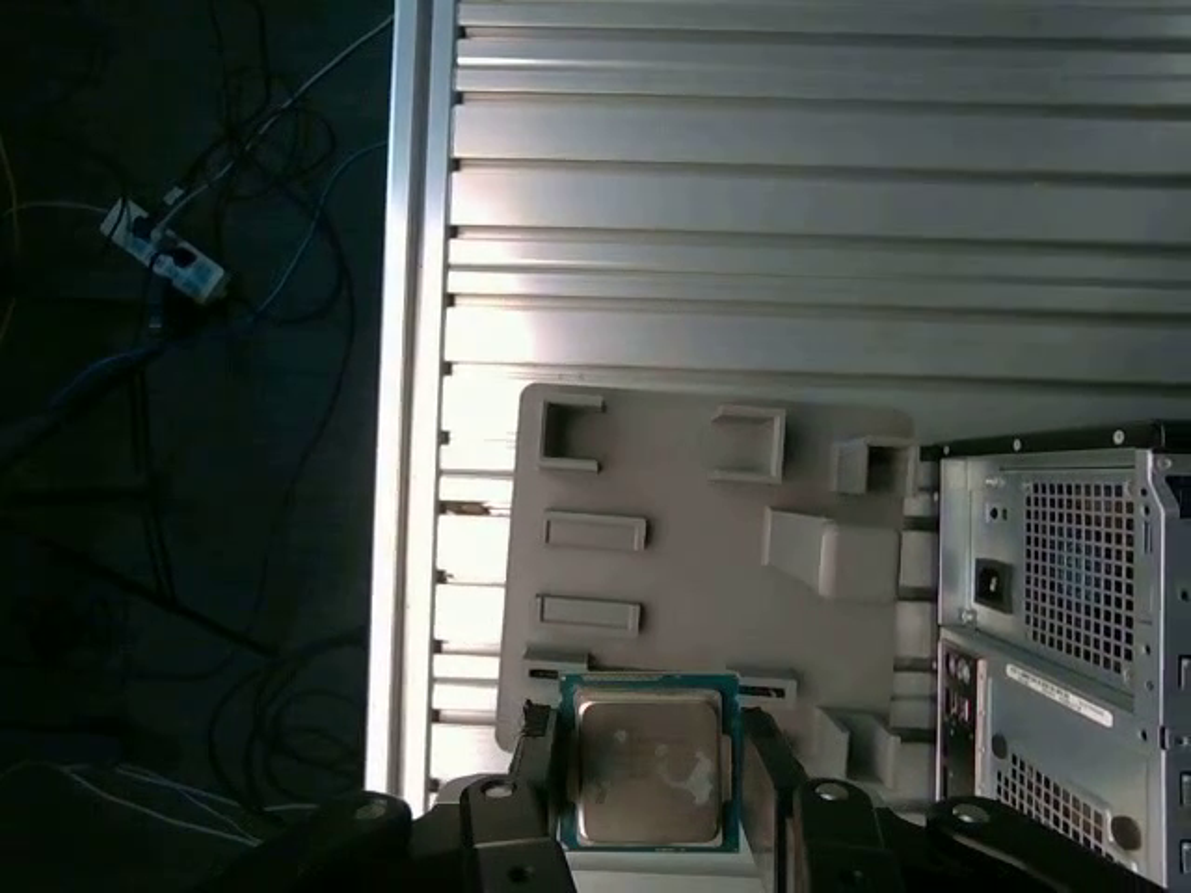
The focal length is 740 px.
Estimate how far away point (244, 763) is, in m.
1.258
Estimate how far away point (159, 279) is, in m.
1.254
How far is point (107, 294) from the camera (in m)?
1.255
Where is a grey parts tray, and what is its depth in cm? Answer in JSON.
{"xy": [700, 534], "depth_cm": 41.0}
